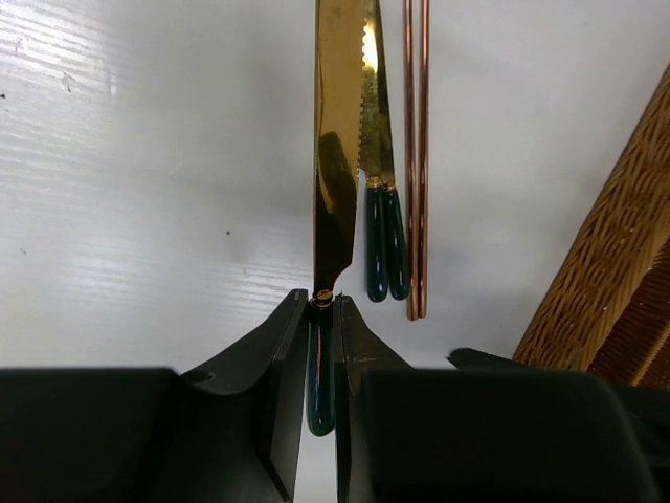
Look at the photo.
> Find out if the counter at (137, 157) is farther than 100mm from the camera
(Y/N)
Y
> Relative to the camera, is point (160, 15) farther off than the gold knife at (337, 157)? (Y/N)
Y
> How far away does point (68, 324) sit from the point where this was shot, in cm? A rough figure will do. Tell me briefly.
Point (68, 324) lies at roughly 21cm from the camera.
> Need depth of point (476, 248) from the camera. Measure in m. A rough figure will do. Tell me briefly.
Point (476, 248) has a depth from the camera of 0.31m.
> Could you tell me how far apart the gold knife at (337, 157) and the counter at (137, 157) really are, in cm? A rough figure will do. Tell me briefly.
The estimated distance from the counter at (137, 157) to the gold knife at (337, 157) is 13cm.
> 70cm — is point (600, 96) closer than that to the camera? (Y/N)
Y
